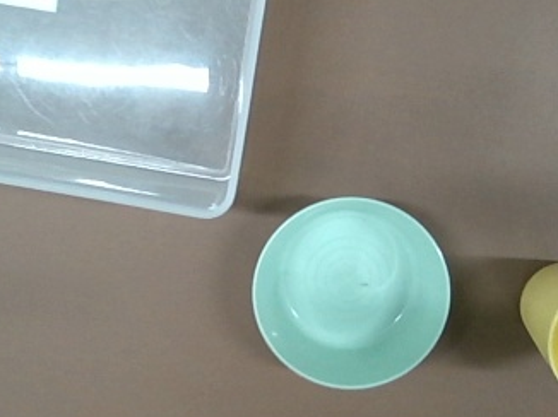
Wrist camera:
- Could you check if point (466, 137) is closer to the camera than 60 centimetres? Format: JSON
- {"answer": true}
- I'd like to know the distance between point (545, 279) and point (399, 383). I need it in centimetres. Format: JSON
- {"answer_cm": 12.1}
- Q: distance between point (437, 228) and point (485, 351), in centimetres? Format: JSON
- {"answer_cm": 9.2}
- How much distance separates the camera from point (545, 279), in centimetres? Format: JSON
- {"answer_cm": 41.6}
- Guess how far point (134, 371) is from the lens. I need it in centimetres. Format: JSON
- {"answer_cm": 45.9}
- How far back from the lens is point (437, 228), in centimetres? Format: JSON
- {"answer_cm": 43.9}
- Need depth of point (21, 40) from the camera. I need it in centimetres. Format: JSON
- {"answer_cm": 43.4}
